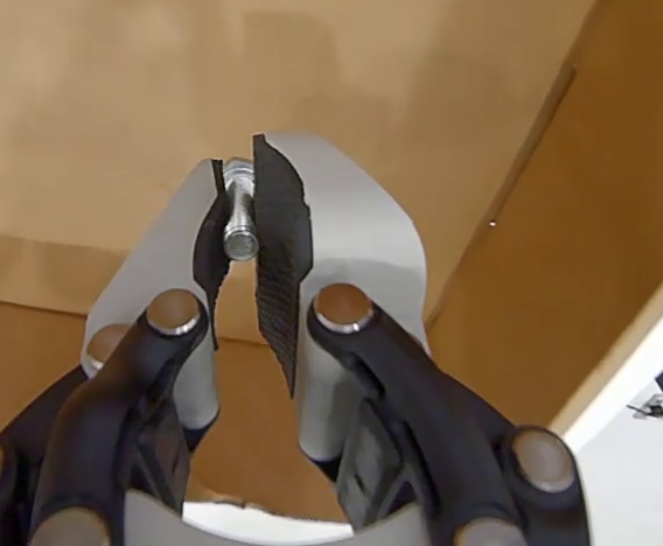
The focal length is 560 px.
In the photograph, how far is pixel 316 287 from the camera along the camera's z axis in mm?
94

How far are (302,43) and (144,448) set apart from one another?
0.373 feet

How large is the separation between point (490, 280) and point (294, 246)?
10.1 cm

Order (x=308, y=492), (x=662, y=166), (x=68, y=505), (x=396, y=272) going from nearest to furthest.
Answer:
(x=68, y=505)
(x=396, y=272)
(x=662, y=166)
(x=308, y=492)

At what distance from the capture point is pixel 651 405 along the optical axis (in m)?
1.79

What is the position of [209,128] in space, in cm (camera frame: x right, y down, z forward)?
(-3.9, -4.3, 16.5)

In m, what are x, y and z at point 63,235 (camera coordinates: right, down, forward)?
(-0.094, -0.012, 0.187)

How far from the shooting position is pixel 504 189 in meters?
0.19

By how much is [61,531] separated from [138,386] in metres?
0.02

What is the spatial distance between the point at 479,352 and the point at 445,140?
0.224 ft

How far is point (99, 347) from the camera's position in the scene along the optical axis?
8.5 centimetres

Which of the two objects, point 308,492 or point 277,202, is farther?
point 308,492

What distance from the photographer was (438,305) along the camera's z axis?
0.22 metres

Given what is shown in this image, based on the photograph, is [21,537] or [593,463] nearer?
[21,537]

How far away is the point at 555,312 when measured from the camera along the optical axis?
0.515ft

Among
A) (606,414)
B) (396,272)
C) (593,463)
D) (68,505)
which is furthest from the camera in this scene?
(593,463)

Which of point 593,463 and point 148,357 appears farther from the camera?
point 593,463

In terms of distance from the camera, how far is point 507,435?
81mm

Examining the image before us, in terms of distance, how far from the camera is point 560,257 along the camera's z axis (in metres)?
0.16

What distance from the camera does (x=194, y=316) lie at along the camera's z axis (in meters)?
0.09

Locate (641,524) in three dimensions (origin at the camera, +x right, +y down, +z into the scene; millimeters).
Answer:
(1198, 986, 2415)
